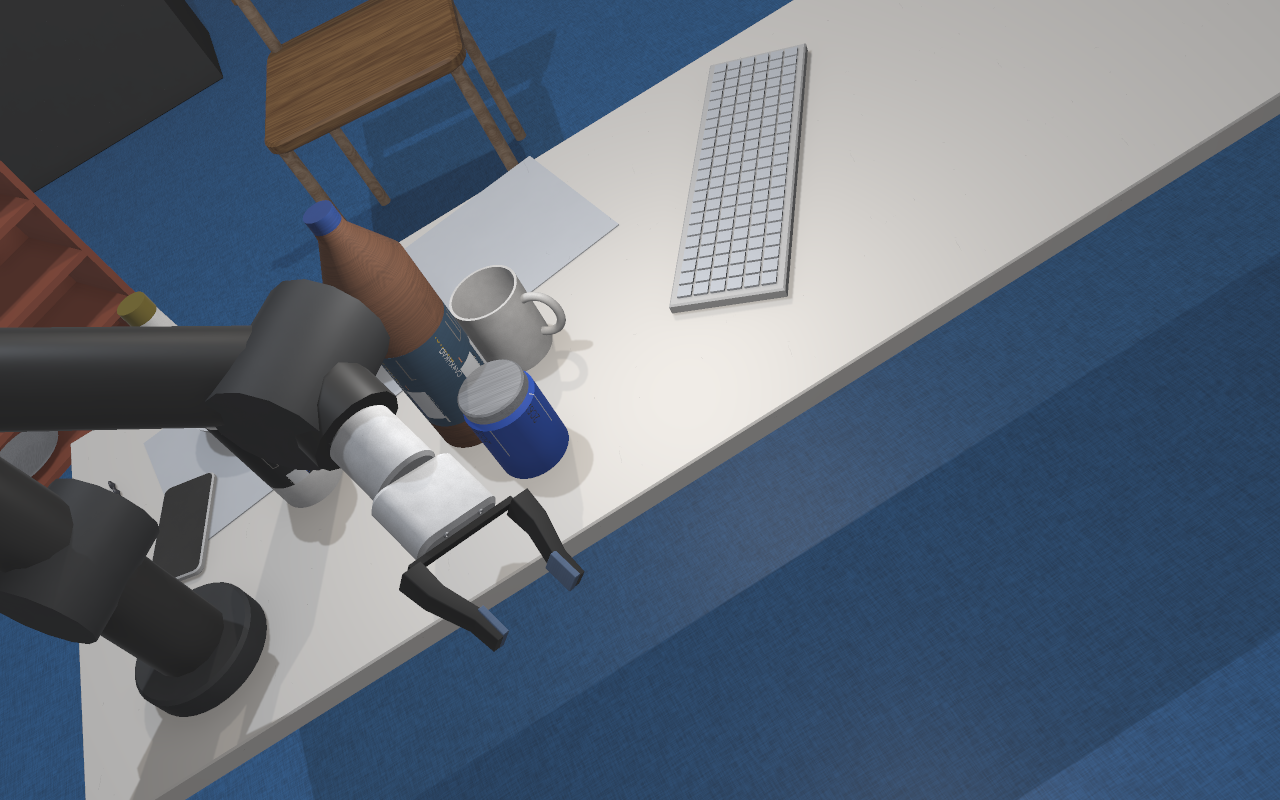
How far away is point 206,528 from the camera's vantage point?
1.225 metres

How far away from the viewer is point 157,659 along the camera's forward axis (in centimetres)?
103.5

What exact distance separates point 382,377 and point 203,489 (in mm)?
246

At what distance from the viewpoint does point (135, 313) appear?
99.7cm

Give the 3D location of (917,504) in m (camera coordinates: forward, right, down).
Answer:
(1.629, 0.421, 0.159)

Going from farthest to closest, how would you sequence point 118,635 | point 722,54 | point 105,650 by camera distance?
point 722,54 > point 105,650 > point 118,635

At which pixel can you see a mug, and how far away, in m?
(509, 322), 1.156 m

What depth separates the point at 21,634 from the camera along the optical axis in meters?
2.185

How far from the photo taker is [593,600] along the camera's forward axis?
173.3cm

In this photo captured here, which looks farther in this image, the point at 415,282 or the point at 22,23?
the point at 22,23

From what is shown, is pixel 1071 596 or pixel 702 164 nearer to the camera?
pixel 702 164

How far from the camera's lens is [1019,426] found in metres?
1.648

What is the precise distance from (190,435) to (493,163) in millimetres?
1435

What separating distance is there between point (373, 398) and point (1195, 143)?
0.830 meters

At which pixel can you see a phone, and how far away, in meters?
[185,527], 1.237 meters

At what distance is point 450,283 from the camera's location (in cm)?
135.6

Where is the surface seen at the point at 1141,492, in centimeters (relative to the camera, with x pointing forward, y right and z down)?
(151.2, 70.7, 13.0)

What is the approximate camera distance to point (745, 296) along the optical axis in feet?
3.734

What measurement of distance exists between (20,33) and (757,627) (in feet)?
9.723
